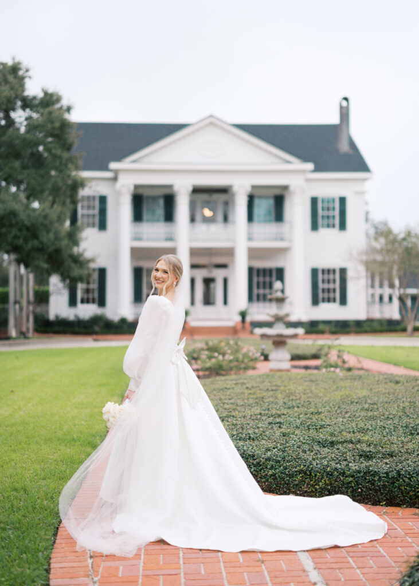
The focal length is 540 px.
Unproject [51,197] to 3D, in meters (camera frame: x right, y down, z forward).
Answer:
(-5.28, -3.20, 18.09)

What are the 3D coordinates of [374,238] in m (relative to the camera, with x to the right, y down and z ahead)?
(6.98, -2.30, 22.92)

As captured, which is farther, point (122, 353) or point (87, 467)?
point (122, 353)

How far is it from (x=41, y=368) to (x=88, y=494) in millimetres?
8429

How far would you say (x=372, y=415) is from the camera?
5.86 meters

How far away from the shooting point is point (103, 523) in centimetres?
328

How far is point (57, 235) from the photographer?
1778 cm

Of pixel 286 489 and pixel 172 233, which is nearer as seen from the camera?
pixel 286 489

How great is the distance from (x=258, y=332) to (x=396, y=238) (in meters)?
13.2

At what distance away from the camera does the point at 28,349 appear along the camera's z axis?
639 inches

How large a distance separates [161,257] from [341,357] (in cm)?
780

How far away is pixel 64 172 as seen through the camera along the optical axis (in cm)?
1912

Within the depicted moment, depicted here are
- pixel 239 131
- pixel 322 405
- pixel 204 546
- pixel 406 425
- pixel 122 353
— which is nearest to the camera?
pixel 204 546

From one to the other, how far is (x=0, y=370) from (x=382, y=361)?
861 cm

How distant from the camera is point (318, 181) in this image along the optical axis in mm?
24609

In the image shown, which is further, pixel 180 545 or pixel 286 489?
pixel 286 489

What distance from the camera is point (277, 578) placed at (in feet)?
9.23

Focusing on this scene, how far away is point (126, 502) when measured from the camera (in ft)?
11.0

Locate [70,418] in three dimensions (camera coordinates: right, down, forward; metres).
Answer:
(-1.69, 1.53, 6.57)

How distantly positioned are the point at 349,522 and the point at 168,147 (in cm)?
2121

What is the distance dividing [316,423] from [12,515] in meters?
3.06

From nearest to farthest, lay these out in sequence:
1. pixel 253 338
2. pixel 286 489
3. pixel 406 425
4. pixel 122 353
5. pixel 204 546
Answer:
pixel 204 546 → pixel 286 489 → pixel 406 425 → pixel 122 353 → pixel 253 338

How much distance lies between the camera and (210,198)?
24.8 meters
